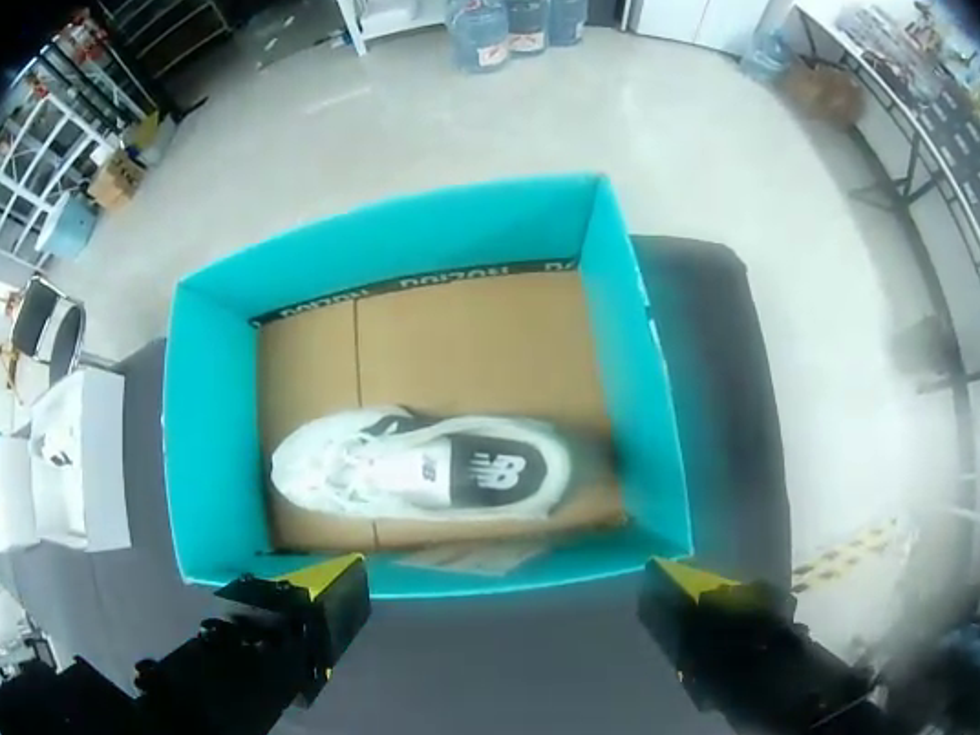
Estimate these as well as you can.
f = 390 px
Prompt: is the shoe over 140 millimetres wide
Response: Nope

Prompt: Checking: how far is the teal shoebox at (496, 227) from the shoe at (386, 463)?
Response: ~221 millimetres

